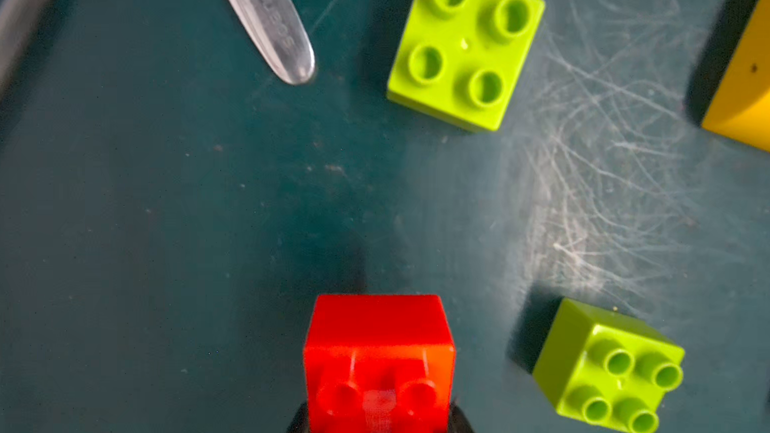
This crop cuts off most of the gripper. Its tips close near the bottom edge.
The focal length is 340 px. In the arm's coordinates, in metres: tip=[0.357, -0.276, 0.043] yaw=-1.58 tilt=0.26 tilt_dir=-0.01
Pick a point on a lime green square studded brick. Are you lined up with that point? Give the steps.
Lime green square studded brick: at (474, 17)
Spot straight below the gripper: (383, 423)
Gap right in the picture ≈ 0.024 m
Gap up in the picture ≈ 0.103 m
Picture right, in the arm's axes = (cos(yaw), sin(yaw)) = (cos(-1.58), sin(-1.58)) = (-0.009, -1.000)
Picture up, in the arm's axes = (-sin(yaw), cos(yaw)) = (1.000, -0.009)
Move = gap right × picture right + gap up × picture up = 0.024 × (-0.009, -1.000) + 0.103 × (1.000, -0.009) = (0.103, -0.025) m
Goal = tip + move = (0.357, -0.276) + (0.103, -0.025) = (0.460, -0.301) m
Length of the move = √(0.103² + (-0.025)²) = 0.106 m
Lined up (within 0.02 m)? 0.106 ≥ 0.02, so no
